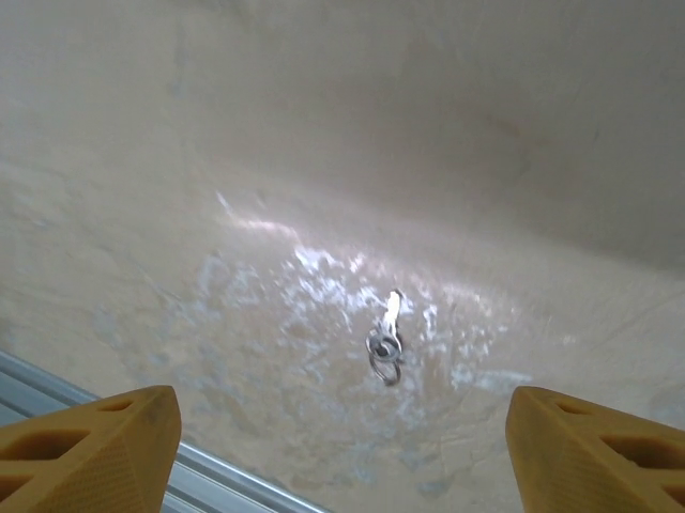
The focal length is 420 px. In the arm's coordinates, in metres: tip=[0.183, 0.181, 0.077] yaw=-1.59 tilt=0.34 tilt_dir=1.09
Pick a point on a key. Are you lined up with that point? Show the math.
Key: at (387, 337)
Going straight down, the gripper lands at: (401, 289)
Error right in the image ≈ -0.005 m
Error up in the image ≈ -0.021 m
Image right, in the arm's axes = (cos(yaw), sin(yaw)) = (cos(-1.59), sin(-1.59)) = (-0.019, -1.000)
Image up, in the arm's axes = (-sin(yaw), cos(yaw)) = (1.000, -0.019)
Move = error right * image right + error up * image up = -0.005 * (-0.019, -1.000) + (-0.021) * (1.000, -0.019) = (-0.021, 0.005) m
Goal = tip + move = (0.183, 0.181) + (-0.021, 0.005) = (0.162, 0.186) m
Length of the move = sqrt((-0.021)^2 + 0.005^2) = 0.022 m
Lined up (within 0.02 m)? 0.022 >= 0.02, so no
